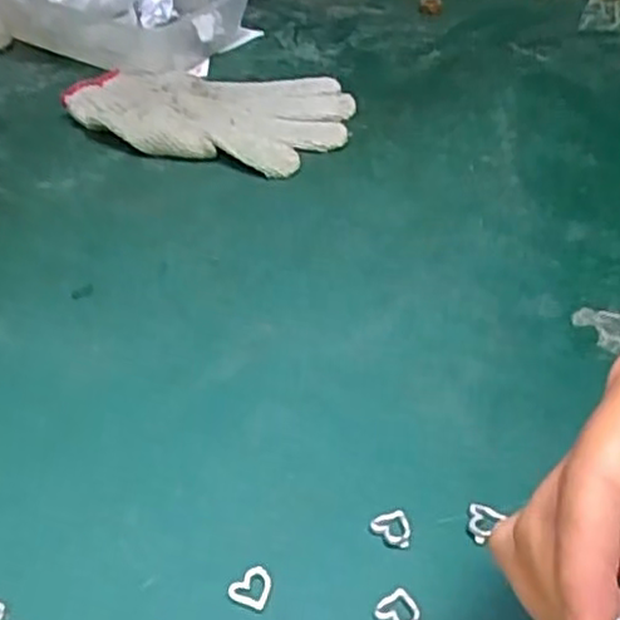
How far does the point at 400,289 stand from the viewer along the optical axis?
0.411 meters

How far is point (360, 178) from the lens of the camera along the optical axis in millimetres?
504

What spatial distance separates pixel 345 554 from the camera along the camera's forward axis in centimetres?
28.9

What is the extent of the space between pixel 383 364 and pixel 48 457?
159mm

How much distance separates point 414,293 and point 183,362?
4.97 inches

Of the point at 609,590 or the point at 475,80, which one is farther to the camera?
the point at 475,80

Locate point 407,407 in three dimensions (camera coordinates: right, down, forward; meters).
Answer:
(0.044, 0.044, 0.350)

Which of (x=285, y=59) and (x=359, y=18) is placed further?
(x=359, y=18)

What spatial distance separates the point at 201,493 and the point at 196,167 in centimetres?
26.8

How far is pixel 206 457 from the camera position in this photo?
0.332 metres

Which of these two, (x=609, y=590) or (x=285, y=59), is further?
(x=285, y=59)

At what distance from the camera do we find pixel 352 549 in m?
0.291

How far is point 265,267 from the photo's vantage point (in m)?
0.432

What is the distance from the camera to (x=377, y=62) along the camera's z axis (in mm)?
652

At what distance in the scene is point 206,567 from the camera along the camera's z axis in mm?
289

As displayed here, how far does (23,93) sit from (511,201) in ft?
1.306

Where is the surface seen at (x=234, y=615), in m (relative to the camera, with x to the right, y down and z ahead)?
(-0.027, 0.110, 0.272)

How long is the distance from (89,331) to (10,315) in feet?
0.161

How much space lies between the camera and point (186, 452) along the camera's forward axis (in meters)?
0.335

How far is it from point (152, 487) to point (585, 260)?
10.32 inches

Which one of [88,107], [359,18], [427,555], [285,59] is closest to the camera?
[427,555]

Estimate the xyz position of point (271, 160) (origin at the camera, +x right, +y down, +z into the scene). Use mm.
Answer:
(-25, -98, 506)

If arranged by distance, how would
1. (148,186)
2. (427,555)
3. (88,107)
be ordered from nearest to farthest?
(427,555) → (148,186) → (88,107)
